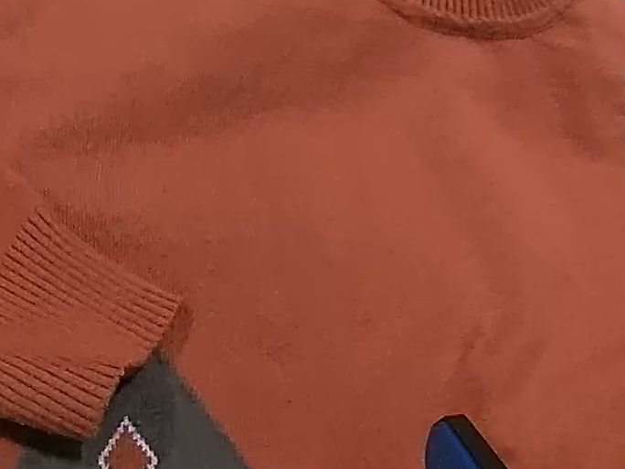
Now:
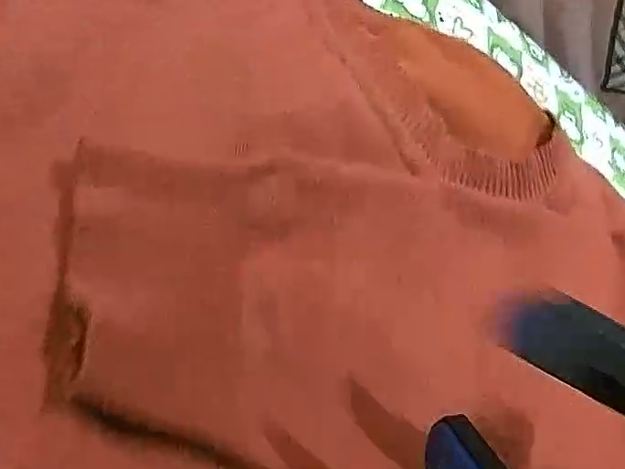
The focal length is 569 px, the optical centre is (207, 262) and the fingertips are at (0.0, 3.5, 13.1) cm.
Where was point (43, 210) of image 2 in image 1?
[53, 107]
